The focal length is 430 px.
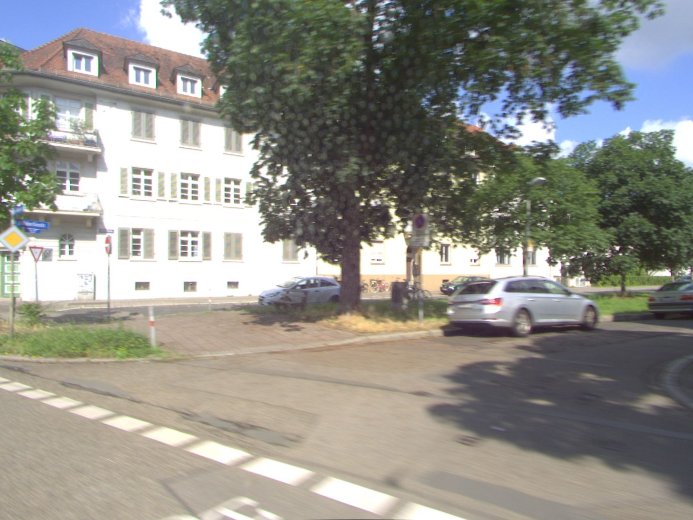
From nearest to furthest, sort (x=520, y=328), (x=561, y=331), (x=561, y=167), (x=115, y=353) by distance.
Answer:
(x=115, y=353), (x=520, y=328), (x=561, y=331), (x=561, y=167)

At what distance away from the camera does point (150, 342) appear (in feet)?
29.4

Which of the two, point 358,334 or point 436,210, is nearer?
point 358,334

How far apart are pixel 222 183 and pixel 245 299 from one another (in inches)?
294

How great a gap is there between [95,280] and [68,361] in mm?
17706

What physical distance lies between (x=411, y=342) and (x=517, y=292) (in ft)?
9.99

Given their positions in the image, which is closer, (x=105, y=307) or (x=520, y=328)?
(x=520, y=328)

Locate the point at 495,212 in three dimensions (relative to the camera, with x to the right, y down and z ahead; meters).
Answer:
(6.96, -2.13, 19.71)

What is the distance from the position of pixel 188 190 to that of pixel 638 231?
2766cm

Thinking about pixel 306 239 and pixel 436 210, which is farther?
pixel 436 210

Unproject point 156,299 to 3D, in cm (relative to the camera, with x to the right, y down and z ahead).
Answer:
(-1021, 204, 2313)

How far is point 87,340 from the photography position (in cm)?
823

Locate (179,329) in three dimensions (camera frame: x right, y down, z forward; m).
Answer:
(-4.36, 1.74, 11.19)

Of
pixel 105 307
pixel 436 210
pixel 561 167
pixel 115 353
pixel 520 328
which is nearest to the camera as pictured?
pixel 115 353

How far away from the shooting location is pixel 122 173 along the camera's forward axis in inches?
947

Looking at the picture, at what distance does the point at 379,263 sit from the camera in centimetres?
3276

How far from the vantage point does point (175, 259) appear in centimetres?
2533

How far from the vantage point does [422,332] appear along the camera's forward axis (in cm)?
1097

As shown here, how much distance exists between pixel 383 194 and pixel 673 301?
11796 millimetres

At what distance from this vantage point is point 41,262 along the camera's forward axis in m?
22.4

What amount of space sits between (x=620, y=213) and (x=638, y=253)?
389cm

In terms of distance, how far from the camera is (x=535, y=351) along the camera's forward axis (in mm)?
8258

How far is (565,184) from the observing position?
17.7m
